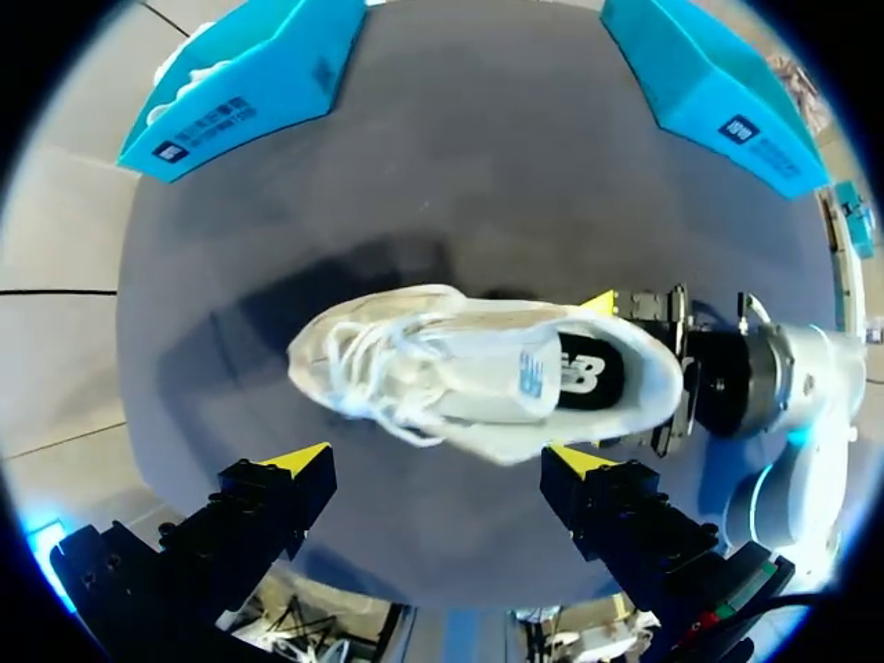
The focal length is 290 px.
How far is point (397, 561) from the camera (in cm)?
27.4
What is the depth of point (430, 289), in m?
0.23
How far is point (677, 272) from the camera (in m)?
0.22
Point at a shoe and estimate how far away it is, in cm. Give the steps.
Pixel: (477, 375)
Edges: (473, 452), (495, 300)
Size in the image = √((495 - 473)² + (452 - 300)²) = 154 px
True size ≈ 9.1 cm
Depth = focal length × true size / size in the image = 290 × 9.1 / 154 = 17.1 cm
